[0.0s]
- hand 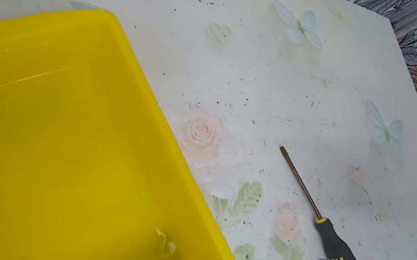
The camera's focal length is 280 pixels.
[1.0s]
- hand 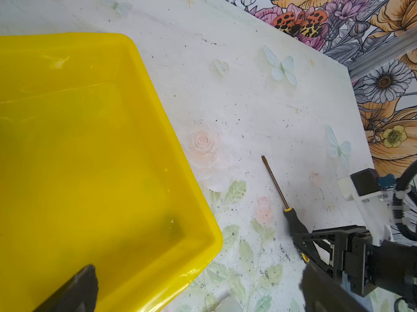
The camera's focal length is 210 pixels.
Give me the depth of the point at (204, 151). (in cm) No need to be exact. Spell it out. thirty-three centimetres
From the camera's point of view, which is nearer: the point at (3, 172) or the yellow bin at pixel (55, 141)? the point at (3, 172)
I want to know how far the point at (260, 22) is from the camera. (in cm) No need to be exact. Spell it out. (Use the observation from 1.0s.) fifty-one centimetres
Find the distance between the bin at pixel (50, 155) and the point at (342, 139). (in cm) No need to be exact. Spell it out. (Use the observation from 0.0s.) forty-three centimetres
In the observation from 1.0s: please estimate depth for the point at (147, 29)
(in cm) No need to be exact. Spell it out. thirty-three centimetres
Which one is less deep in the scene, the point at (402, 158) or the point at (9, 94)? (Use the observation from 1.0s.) the point at (9, 94)
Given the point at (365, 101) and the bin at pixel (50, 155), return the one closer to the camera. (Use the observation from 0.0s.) the bin at pixel (50, 155)
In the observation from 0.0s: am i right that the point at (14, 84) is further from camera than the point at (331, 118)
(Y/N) N
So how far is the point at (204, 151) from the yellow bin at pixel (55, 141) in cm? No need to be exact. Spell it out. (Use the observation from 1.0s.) nineteen centimetres
